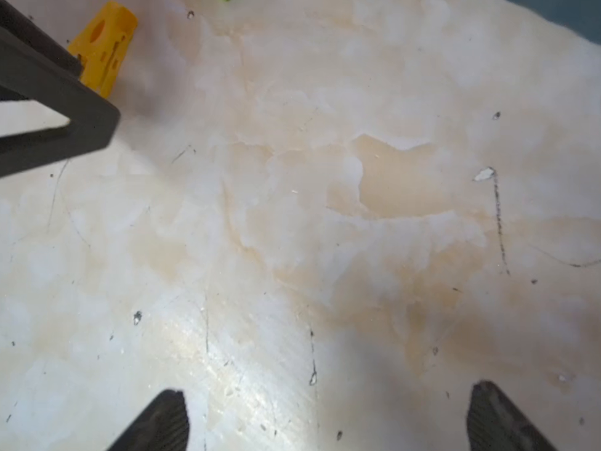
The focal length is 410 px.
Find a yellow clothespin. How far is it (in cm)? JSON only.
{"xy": [102, 41], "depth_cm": 18.2}
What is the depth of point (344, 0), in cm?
17.8
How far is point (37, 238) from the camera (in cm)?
18.7
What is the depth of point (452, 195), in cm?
15.3
